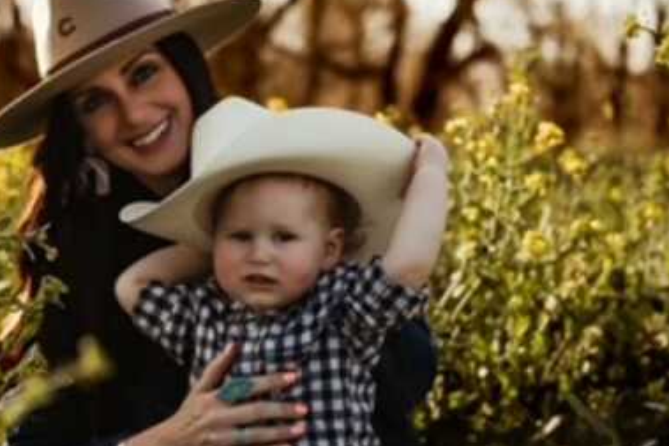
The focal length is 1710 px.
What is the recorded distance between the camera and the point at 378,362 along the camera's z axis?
3.05 meters

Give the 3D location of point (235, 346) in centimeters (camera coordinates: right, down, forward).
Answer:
(-17, 21, 290)

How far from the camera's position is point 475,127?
4.28 metres

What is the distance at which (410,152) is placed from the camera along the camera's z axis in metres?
3.02

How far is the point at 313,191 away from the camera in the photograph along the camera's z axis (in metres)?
2.92

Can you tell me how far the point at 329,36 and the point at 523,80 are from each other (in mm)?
23229

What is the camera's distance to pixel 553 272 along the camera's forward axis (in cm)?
392

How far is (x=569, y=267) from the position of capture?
4137 mm

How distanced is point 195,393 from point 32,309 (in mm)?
634

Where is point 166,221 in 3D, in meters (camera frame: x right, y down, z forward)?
(-0.29, 0.00, 2.97)

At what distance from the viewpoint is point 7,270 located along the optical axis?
3604 millimetres

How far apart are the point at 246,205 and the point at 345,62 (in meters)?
24.3

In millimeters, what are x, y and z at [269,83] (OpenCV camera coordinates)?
(-977, -2074, 25657)

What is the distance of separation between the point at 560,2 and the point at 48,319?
2024 centimetres

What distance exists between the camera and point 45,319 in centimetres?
325

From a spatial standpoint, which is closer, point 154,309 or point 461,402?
point 154,309

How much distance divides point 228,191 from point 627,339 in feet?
4.20

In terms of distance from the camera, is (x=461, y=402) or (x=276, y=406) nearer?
(x=276, y=406)

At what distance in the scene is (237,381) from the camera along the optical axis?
9.13 ft

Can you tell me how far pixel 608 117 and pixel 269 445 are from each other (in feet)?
9.47
